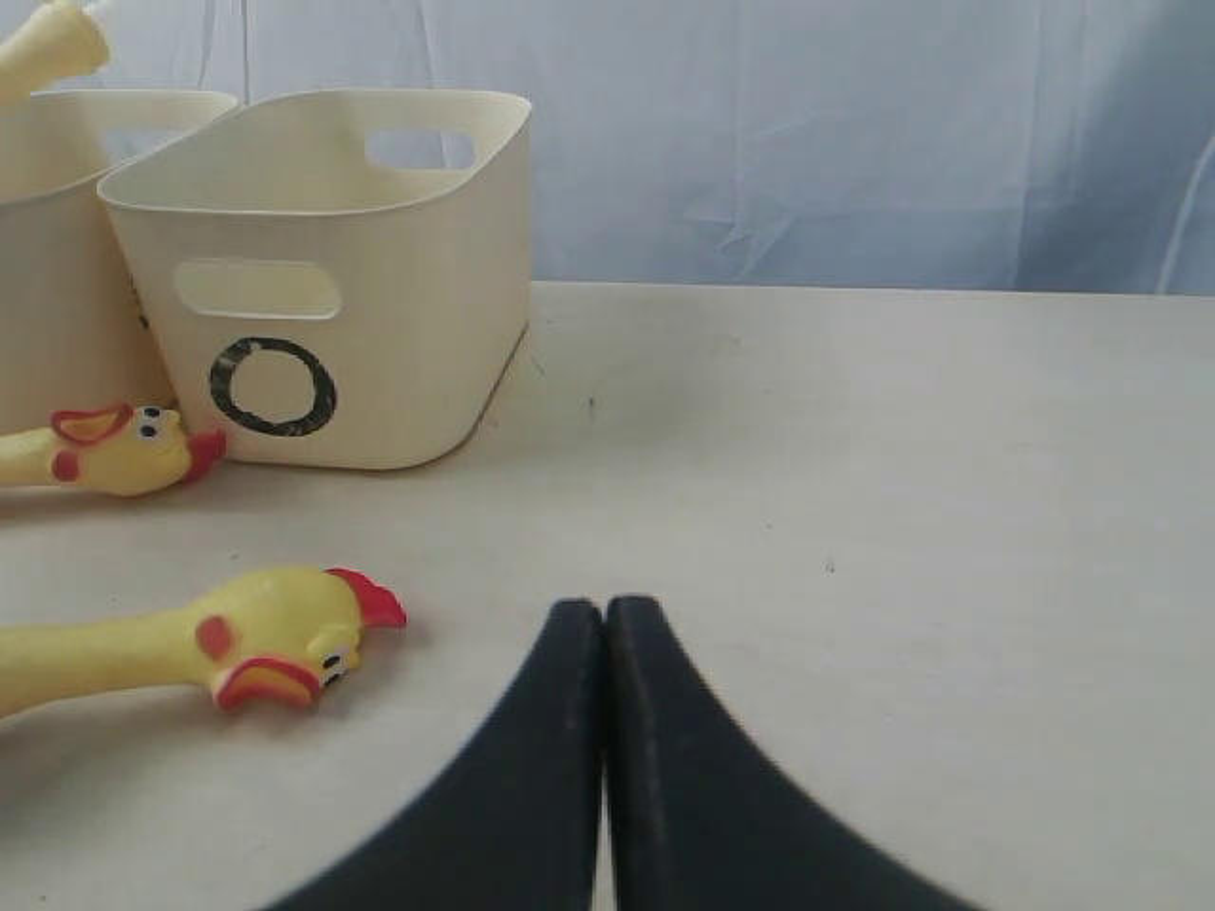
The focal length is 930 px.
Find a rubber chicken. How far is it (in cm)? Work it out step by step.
Location: (120, 450)
Edges: (112, 407), (112, 494)
Size in pixels = 494 - 407 = 87 px
Real size ~ 4.3 cm
Distance from the camera = focal length * real size / size in pixels = 930 * 4.3 / 87 = 46.0 cm
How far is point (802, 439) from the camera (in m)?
0.507
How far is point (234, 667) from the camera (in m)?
0.339
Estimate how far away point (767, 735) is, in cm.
34.1
